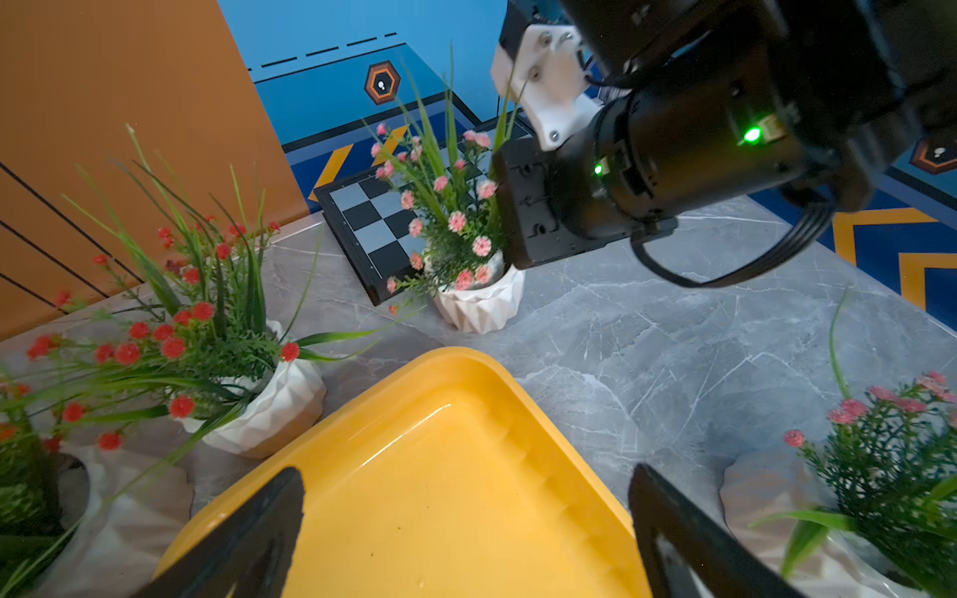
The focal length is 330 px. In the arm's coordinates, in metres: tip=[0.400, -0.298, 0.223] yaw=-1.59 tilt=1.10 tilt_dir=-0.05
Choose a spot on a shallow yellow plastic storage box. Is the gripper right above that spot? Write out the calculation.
Shallow yellow plastic storage box: at (456, 501)
Where the gripper would land: (455, 529)
Error right in the image ≈ 0.001 m
Error up in the image ≈ 0.018 m
Image right, in the arm's axes = (cos(yaw), sin(yaw)) = (cos(-1.59), sin(-1.59)) = (-0.019, -1.000)
Image up, in the arm's axes = (-sin(yaw), cos(yaw)) = (1.000, -0.019)
Move = error right × image right + error up × image up = 0.001 × (-0.019, -1.000) + 0.018 × (1.000, -0.019) = (0.018, -0.001) m
Target = tip + move = (0.400, -0.298) + (0.018, -0.001) = (0.418, -0.299) m
Distance to move = √(0.018² + (-0.001)²) = 0.018 m
Lined up (within 0.02 m)? 0.018 < 0.02, so yes
